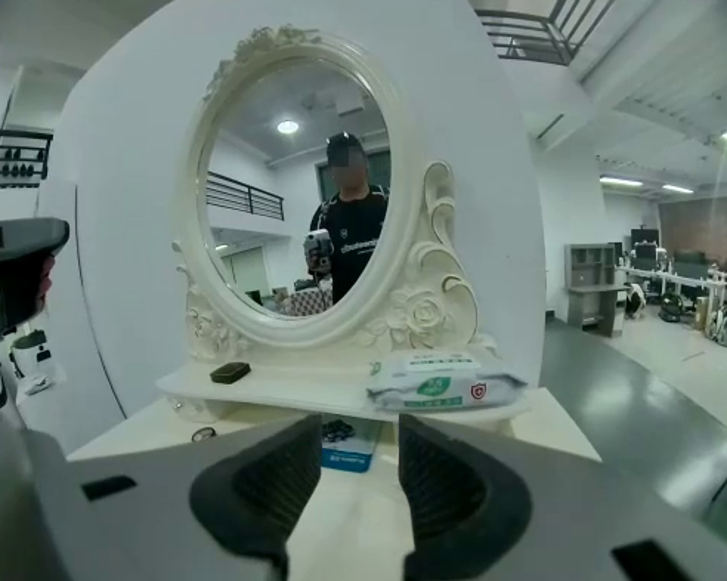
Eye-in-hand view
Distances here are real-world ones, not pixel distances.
How far is the point at (420,124) away from the point at (529,286)?
=> roughly 12.9 inches
How far is the point at (373,453) away from the point at (560,340)?
=> roughly 122.5 inches
How far is the point at (166,330) away from the point at (455,358)?
=> roughly 29.0 inches
What's the z-distance of the point at (166,330) from the camera?
=> It's 20.1 inches away.
Which is at less depth: the point at (455,358) or the point at (455,284)?
=> The point at (455,358), by the look of it.
Need depth of the point at (560,340) from the camera.
=> Roughly 86.8 inches from the viewpoint.
Estimate the camera's range to the point at (373,453).
=> Estimated at 11.3 inches.
Need depth of the point at (529,286) from the camera.
=> That's 13.6 inches.
